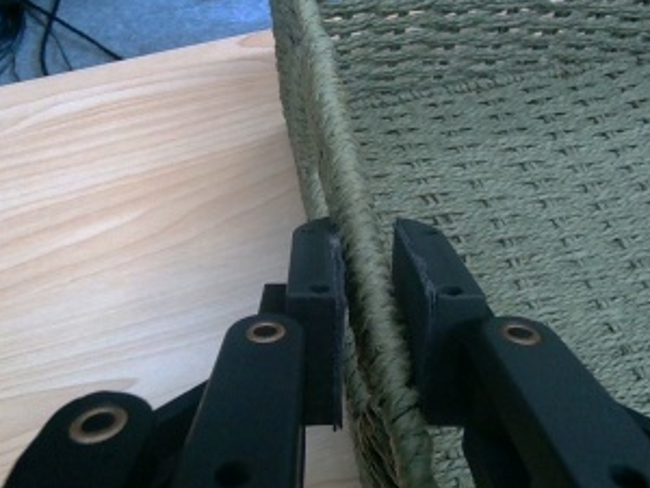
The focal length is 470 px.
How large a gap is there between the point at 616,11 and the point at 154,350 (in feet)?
0.904

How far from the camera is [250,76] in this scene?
0.274 metres

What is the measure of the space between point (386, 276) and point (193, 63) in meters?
0.234

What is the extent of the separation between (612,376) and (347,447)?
10.5cm

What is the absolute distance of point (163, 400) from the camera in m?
0.186

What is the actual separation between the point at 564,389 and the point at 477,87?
0.223 metres

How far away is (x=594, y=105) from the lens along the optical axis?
0.248 meters

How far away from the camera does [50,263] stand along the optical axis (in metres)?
0.217

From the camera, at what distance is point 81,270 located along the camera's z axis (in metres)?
0.215

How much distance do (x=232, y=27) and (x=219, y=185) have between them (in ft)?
3.760

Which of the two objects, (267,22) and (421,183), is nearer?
(421,183)

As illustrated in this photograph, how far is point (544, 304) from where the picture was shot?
196 millimetres

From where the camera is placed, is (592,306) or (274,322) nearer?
(274,322)

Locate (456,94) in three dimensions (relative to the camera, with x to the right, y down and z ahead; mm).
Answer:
(69, -79, 250)

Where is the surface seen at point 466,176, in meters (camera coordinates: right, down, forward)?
(0.068, -0.032, 0.226)

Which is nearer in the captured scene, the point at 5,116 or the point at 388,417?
the point at 388,417

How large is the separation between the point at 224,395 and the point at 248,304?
0.148 metres

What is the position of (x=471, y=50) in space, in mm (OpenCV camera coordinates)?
(74, -98, 239)

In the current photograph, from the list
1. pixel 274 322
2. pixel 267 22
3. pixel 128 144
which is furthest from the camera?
pixel 267 22

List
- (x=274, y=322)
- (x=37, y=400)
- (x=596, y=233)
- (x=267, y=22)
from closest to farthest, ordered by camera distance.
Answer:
(x=274, y=322) → (x=37, y=400) → (x=596, y=233) → (x=267, y=22)

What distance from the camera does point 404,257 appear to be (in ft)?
0.309

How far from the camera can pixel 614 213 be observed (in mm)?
217

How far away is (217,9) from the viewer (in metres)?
1.263
